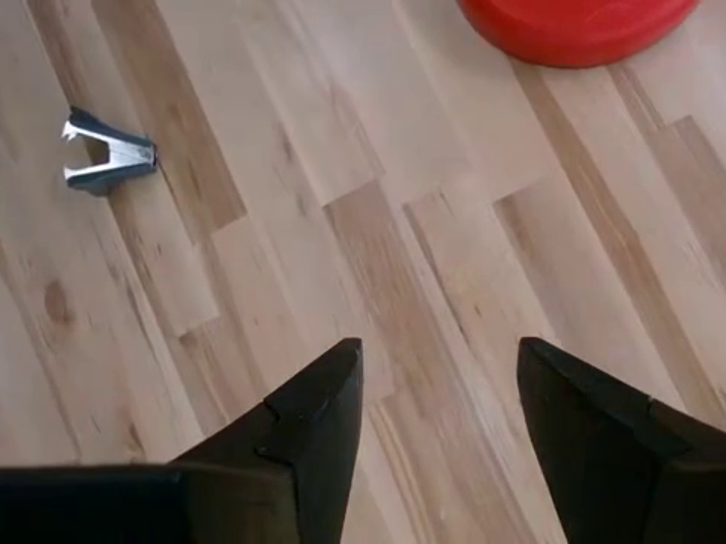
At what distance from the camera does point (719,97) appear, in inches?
9.5

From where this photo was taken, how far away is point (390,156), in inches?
11.4

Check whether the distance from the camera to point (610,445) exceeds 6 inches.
No.

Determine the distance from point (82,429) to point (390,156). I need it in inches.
10.8

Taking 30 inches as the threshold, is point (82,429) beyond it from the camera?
No.

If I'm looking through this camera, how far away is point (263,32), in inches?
12.3

